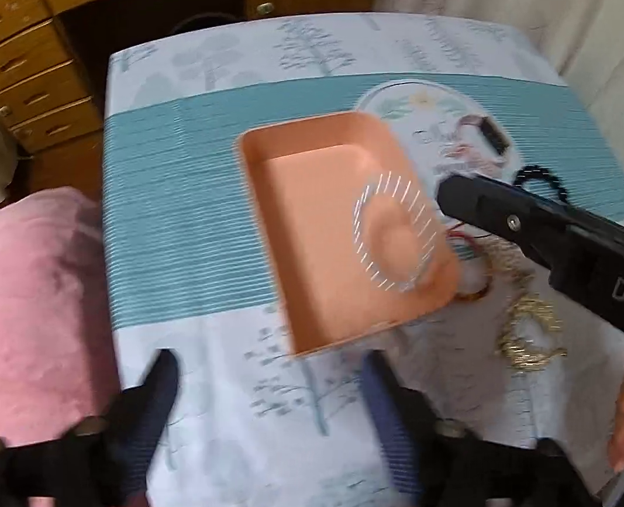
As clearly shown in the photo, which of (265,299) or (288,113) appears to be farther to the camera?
(288,113)

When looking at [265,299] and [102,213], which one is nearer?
[265,299]

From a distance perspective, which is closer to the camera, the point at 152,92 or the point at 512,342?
the point at 512,342

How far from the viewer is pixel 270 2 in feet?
2.52

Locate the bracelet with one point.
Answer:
(397, 233)

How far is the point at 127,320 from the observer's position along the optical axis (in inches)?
10.05

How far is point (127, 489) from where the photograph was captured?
0.205ft

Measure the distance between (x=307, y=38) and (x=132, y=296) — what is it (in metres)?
0.36

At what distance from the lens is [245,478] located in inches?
8.81

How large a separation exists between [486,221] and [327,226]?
17.5 centimetres

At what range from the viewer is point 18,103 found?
2.408 feet

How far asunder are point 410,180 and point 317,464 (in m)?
0.23

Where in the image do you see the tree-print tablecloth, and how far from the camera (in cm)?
(245,431), 23.7 cm

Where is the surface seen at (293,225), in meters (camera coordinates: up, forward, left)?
(0.023, 0.294, 0.015)

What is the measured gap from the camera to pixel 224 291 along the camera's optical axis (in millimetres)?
272

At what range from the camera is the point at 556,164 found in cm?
36.4

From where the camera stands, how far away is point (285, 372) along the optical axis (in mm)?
255

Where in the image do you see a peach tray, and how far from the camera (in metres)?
(315,233), 0.295 metres

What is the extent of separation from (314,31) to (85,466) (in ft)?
1.56

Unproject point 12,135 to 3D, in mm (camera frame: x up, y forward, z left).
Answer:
(417, 851, 988)
